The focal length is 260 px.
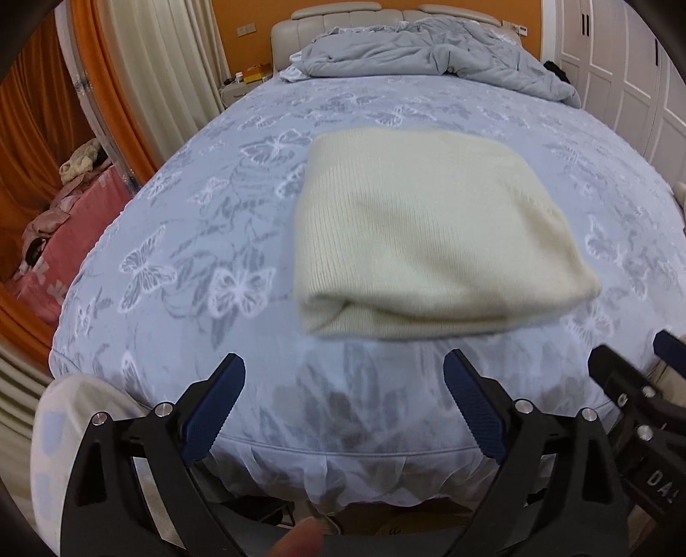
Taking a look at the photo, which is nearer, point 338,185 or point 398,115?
point 338,185

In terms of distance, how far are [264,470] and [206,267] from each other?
0.20m

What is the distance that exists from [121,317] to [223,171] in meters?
0.28

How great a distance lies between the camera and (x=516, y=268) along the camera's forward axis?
0.483 ft

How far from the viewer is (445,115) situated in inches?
18.06

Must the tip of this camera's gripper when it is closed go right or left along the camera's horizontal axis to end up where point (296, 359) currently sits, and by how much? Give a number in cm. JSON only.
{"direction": "left", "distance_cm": 3.3}

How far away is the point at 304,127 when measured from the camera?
458mm

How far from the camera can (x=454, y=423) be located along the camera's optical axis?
0.14 m

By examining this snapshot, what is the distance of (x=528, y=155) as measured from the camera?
1.101 feet

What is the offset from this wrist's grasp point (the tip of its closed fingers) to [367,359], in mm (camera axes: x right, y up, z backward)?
(17, -20, -46)

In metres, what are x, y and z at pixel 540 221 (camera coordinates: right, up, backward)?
(0.155, 0.046, -0.160)

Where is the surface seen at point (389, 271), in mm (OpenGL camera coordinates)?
(28, 5, -156)

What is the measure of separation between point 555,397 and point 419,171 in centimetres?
21.0

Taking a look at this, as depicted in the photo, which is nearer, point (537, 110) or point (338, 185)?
point (338, 185)

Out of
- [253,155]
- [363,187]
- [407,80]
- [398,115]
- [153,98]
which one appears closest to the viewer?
[363,187]

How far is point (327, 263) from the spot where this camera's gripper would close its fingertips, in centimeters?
4.6

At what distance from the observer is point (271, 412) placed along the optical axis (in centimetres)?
16.3

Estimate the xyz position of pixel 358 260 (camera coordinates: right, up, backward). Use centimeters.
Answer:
(0.9, 1.1, -15.0)

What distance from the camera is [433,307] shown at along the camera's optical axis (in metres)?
0.16

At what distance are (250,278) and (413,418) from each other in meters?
0.18

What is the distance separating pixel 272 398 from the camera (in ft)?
0.55

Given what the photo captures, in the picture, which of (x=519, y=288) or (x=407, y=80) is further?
(x=407, y=80)

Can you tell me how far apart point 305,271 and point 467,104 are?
0.69 metres

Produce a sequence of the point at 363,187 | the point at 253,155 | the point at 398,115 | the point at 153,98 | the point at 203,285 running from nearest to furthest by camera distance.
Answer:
the point at 363,187 < the point at 203,285 < the point at 253,155 < the point at 398,115 < the point at 153,98

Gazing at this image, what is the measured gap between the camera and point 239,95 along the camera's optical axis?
4.868 ft

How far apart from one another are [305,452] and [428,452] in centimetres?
8.3

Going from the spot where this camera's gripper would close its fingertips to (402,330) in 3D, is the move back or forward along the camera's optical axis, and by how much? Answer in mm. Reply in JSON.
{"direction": "forward", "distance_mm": 42}
